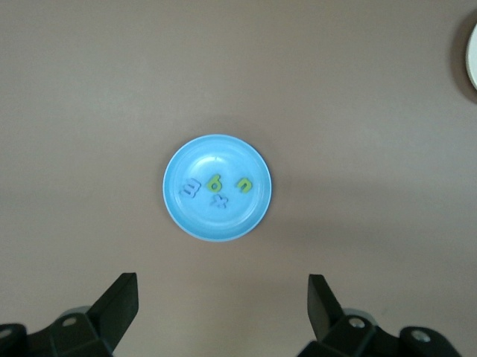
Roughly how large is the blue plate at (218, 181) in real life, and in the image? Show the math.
True size ≈ 19.9 cm
Opposite edges: (162, 188), (270, 188)
Size in pixels = 270 - 162 = 108 px
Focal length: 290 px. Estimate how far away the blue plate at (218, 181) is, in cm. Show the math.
Distance = focal length × true size / size in pixels = 290 × 19.9 / 108 = 53.4 cm
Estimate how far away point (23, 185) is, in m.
0.543
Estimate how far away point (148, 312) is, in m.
0.588
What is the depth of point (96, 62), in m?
0.518
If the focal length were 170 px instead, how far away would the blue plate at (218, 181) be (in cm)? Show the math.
Distance = focal length × true size / size in pixels = 170 × 19.9 / 108 = 31.3 cm
